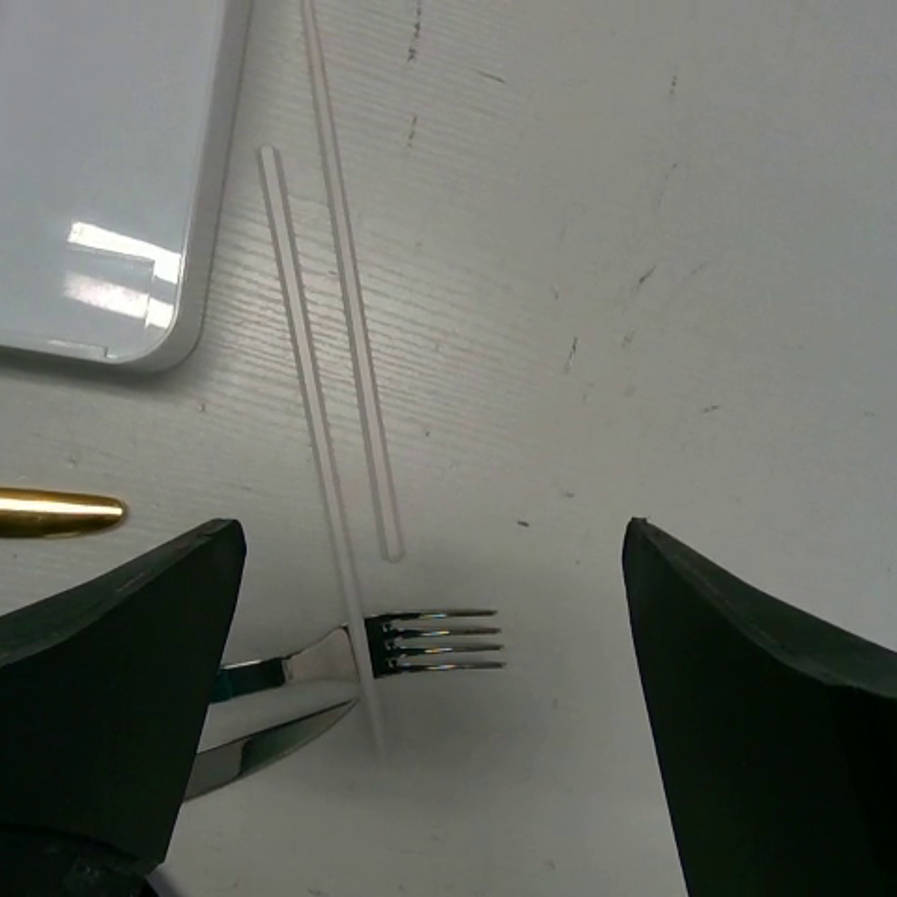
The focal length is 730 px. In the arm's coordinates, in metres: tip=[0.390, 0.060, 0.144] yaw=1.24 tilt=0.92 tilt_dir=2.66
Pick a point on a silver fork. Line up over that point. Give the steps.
Silver fork: pixel (434, 641)
Where the gripper would land: (381, 509)
Gap right in the image ≈ 0.021 m
Gap up in the image ≈ -0.051 m
Image right, in the arm's axes = (cos(yaw), sin(yaw)) = (cos(1.24), sin(1.24)) = (0.325, 0.946)
Image up, in the arm's axes = (-sin(yaw), cos(yaw)) = (-0.946, 0.325)
Move = gap right × image right + gap up × image up = 0.021 × (0.325, 0.946) + (-0.051) × (-0.946, 0.325) = (0.055, 0.003) m
New position = tip + move = (0.390, 0.060) + (0.055, 0.003) = (0.445, 0.063) m
Length of the move = √(0.055² + 0.003²) = 0.055 m
Already lined up (within 0.02 m)? 0.055 ≥ 0.02, so no
